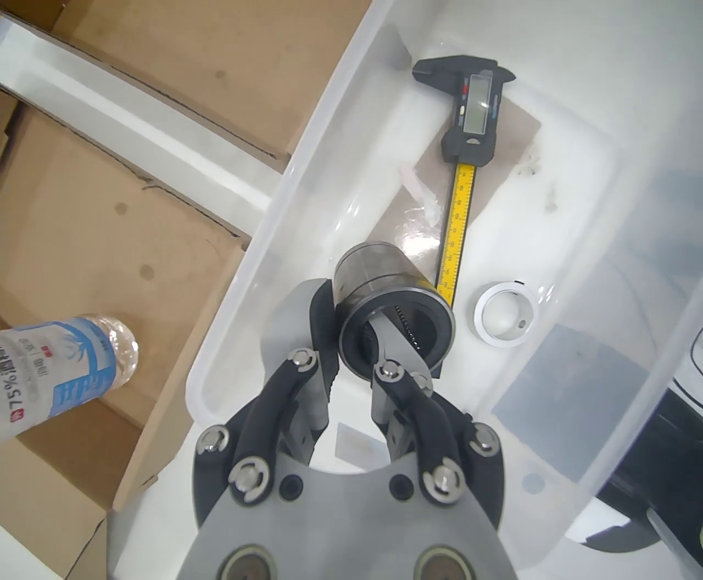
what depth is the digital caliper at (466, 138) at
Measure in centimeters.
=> About 17 cm
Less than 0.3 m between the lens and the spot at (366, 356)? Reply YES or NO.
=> YES
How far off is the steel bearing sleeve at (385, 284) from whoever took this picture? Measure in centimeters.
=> About 12 cm
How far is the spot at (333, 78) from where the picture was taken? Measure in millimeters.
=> About 103 mm
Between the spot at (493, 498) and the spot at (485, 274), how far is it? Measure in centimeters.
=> About 17 cm
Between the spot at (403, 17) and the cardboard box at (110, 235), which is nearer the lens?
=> The spot at (403, 17)
